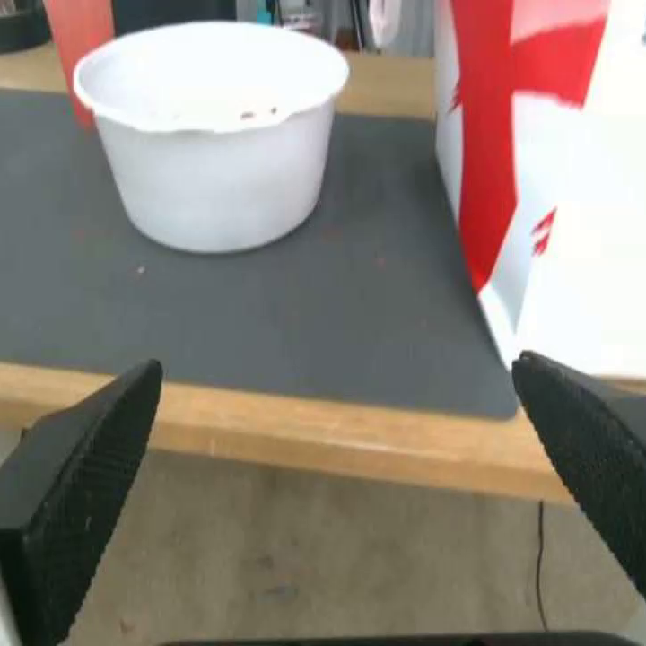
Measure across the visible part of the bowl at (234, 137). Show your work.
Real span ≈ 18.0 cm
Opposite edges: (100, 137), (328, 137)
Apparent span = 328 − 100 = 228 px
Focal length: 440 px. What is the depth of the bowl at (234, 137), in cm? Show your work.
Depth = focal length × real span / apparent span = 440 × 18.0 / 228 = 34.7 cm
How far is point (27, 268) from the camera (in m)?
0.349
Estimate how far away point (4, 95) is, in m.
0.597
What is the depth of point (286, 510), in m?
1.128
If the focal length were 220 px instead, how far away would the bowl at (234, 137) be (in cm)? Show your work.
Depth = focal length × real span / apparent span = 220 × 18.0 / 228 = 17.4 cm
